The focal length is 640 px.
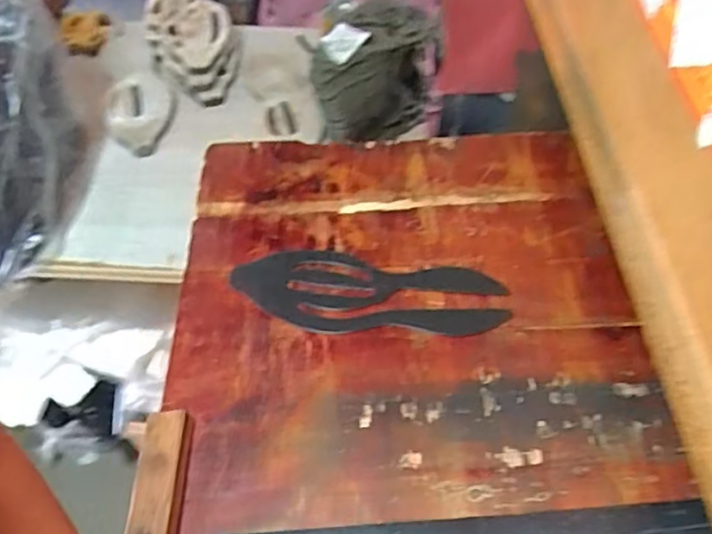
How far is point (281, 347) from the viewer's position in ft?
1.991

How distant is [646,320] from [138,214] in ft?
2.244

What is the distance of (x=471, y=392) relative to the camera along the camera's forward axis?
56.4 cm

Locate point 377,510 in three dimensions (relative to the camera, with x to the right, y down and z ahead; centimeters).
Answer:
(1.7, 19.3, 50.3)

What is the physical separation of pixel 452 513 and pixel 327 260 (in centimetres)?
28.4

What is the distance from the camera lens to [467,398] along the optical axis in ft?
1.835

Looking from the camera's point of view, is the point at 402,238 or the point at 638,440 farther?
the point at 402,238

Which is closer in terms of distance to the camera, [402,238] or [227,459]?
[227,459]

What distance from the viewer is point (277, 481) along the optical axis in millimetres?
526

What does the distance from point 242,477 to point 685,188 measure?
1.389ft

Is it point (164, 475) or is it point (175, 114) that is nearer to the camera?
point (164, 475)

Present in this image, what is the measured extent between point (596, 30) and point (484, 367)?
1.170 ft

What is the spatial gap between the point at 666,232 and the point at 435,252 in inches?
8.87

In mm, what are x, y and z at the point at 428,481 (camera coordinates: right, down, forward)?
(60, 176, 518)

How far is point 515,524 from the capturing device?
0.490m

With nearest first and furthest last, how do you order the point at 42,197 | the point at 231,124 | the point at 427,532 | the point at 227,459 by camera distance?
1. the point at 427,532
2. the point at 227,459
3. the point at 42,197
4. the point at 231,124

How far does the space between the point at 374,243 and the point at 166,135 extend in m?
0.514

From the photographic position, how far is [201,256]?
68.4cm

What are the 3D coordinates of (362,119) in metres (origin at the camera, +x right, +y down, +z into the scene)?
(0.010, -0.205, 0.906)

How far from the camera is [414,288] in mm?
637

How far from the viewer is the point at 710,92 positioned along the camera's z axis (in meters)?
0.446

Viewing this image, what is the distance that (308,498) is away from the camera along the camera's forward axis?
0.514 metres

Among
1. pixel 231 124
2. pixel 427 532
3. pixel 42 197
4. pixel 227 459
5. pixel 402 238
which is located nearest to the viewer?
pixel 427 532
